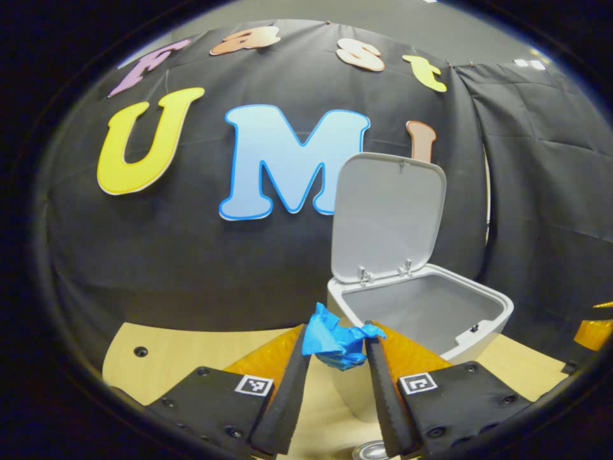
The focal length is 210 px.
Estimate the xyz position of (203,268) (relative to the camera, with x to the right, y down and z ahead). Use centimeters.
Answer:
(-26.6, 10.5, 46.7)

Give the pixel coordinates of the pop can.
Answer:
[371,452]

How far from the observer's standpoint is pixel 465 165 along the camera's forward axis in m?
0.552

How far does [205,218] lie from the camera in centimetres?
45.3

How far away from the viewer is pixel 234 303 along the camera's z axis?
49.9cm

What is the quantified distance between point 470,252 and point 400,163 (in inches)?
23.78

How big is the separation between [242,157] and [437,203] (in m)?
0.434

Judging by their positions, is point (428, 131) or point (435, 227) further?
point (428, 131)

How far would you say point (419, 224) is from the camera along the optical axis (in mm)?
312

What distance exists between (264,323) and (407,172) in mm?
557

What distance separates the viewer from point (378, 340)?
104 millimetres

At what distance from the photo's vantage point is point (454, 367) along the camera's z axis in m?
0.050

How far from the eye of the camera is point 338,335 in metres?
0.120

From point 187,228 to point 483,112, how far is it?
3.785 feet

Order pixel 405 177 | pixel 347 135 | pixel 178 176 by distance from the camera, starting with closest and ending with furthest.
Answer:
pixel 405 177, pixel 178 176, pixel 347 135

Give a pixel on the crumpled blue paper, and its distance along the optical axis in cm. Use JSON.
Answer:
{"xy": [336, 344], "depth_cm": 10.9}

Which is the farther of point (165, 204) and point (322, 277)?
point (322, 277)

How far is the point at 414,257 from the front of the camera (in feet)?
1.090

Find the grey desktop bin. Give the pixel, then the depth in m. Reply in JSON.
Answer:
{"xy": [490, 306], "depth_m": 0.190}

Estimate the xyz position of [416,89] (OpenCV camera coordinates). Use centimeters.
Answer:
(40.5, -65.4, 54.0)
